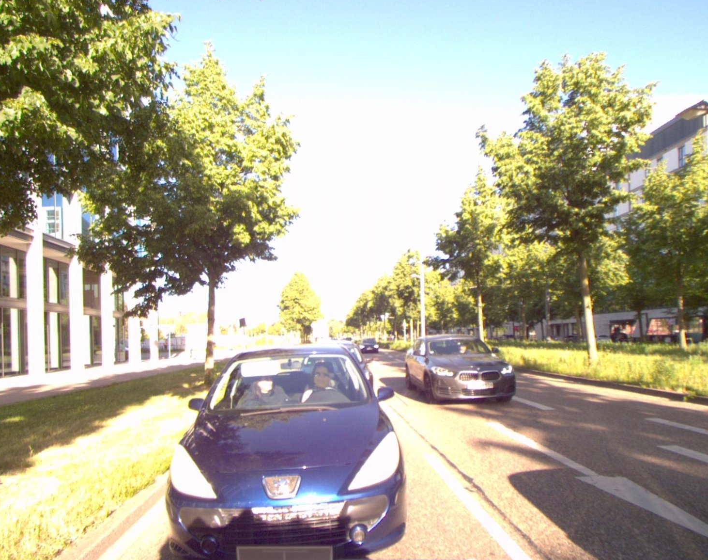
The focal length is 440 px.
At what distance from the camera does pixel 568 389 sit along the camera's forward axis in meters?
12.4

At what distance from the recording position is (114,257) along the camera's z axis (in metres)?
13.0

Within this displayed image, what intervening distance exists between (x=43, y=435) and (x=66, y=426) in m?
0.82

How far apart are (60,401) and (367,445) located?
12.5 metres

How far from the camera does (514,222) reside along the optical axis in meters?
16.3

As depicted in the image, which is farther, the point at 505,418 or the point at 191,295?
the point at 191,295

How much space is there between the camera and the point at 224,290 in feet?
47.3

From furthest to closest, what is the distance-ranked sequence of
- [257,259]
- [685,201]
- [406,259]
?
[406,259], [685,201], [257,259]

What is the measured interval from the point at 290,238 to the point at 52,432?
8097 millimetres

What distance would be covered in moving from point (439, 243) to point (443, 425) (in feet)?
63.5

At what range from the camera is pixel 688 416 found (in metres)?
8.35

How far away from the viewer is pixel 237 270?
15.4 metres

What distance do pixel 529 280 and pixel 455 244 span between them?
20301 mm

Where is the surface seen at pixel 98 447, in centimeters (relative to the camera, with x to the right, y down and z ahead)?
(-395, 256, 623)

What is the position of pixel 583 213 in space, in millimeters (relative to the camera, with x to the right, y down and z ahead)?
(6944, -1923, 14444)

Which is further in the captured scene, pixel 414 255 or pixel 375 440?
pixel 414 255

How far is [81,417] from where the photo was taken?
906cm

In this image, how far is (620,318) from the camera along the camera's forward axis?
70.2m

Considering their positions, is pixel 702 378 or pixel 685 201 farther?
pixel 685 201

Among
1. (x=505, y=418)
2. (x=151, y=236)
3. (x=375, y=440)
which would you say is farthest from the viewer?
(x=151, y=236)

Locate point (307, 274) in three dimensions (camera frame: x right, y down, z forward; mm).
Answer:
(-5976, -470, 54573)

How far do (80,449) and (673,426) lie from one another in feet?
31.5

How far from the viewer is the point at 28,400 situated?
12.4 m
